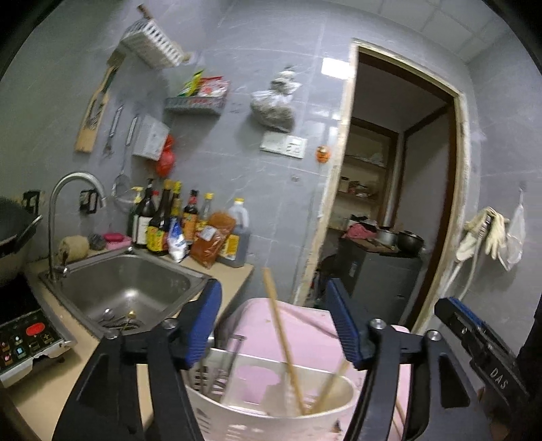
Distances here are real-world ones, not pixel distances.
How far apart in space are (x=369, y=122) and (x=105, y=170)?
2298 millimetres

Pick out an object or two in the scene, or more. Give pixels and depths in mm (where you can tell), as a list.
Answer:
- doorway (389,203): 1877 mm
- pink cloth (305,322): 468 mm
- steel sink (135,285): 598 mm
- white utensil holder (271,417)
- tap (52,226)
- induction hob (24,335)

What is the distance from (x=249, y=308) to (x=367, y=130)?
220.8 cm

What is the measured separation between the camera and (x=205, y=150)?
2.687 ft

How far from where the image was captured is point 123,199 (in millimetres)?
630

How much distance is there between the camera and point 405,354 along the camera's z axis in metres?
0.061

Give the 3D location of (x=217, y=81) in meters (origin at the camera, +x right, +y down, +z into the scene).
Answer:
(-0.244, -0.656, 0.734)

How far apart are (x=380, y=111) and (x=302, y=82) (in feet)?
5.074

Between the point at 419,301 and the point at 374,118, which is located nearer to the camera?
the point at 419,301

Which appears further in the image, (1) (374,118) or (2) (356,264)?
(1) (374,118)

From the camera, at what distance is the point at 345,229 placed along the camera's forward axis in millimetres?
1962

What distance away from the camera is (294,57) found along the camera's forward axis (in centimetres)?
72.7

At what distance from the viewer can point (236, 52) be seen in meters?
0.748

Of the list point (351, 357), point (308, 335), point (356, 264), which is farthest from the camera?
point (356, 264)

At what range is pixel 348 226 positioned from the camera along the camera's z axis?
1944mm

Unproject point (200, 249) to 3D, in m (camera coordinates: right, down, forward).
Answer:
(-0.257, 0.072, 0.714)

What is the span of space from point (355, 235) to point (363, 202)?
47.7 centimetres

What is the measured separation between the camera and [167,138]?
0.741m
